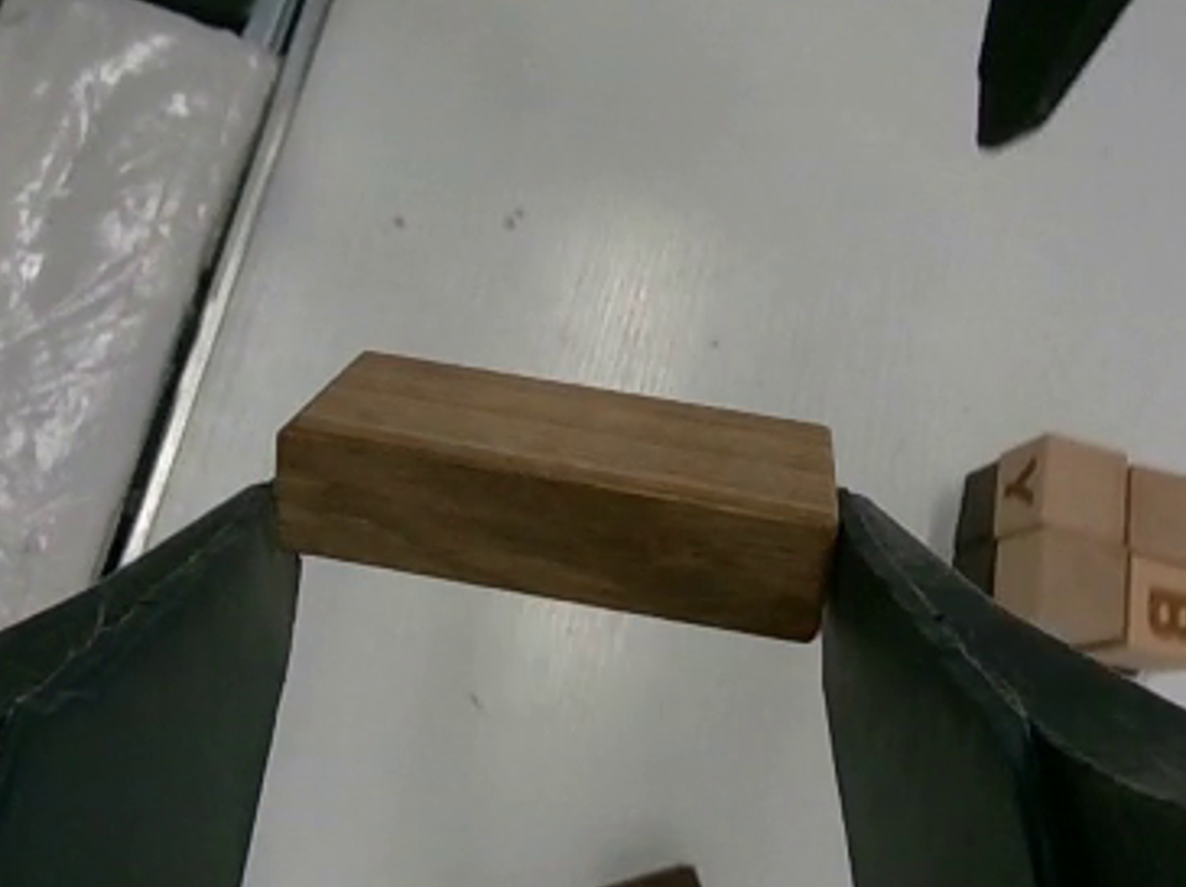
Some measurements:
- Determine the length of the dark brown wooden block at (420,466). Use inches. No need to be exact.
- 2 inches.
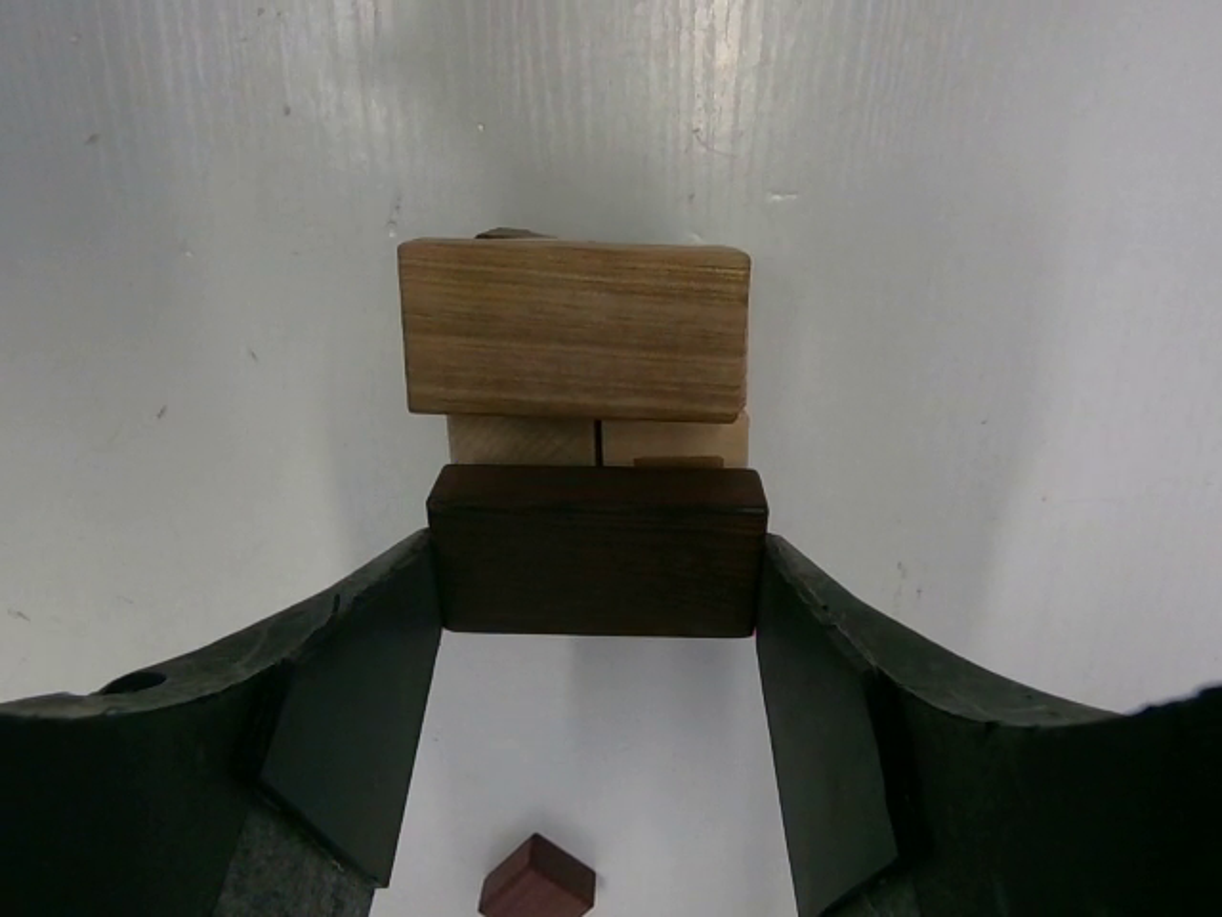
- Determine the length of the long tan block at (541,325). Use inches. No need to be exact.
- 2 inches.
